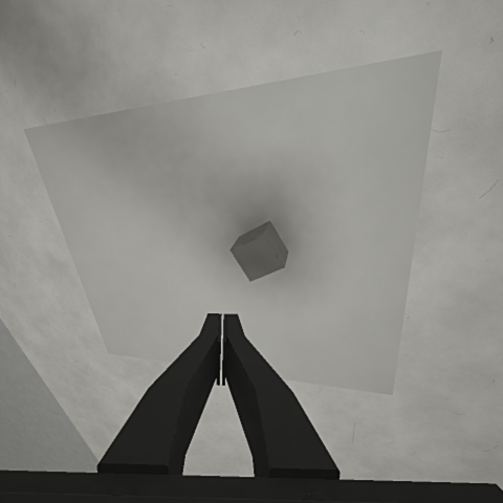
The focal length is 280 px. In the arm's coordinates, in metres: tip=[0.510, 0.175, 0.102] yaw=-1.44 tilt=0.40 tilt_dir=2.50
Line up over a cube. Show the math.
Cube: pixel (260, 252)
Where the gripper would land: (275, 216)
Gap right in the image ~ -0.006 m
Gap up in the image ~ -0.023 m
Image right, in the arm's axes = (cos(yaw), sin(yaw)) = (cos(-1.44), sin(-1.44)) = (0.130, -0.991)
Image up, in the arm's axes = (-sin(yaw), cos(yaw)) = (0.991, 0.130)
Move = gap right * image right + gap up * image up = -0.006 * (0.130, -0.991) + (-0.023) * (0.991, 0.130) = (-0.024, 0.003) m
New position = tip + move = (0.510, 0.175) + (-0.024, 0.003) = (0.486, 0.178) m
Distance to move = sqrt((-0.024)**2 + 0.003**2) = 0.024 m
Lined up already (within 0.02 m)? 0.024 >= 0.02, so no
